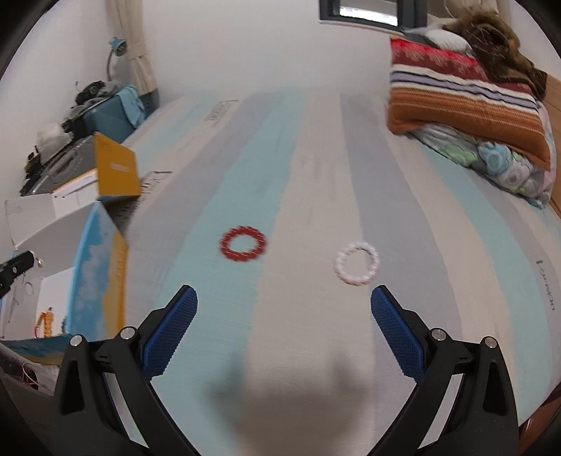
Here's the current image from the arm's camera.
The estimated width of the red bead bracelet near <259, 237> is 7.6 cm.
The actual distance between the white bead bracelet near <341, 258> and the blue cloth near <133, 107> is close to 126.5 cm.
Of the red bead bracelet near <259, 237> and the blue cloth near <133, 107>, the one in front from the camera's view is the red bead bracelet.
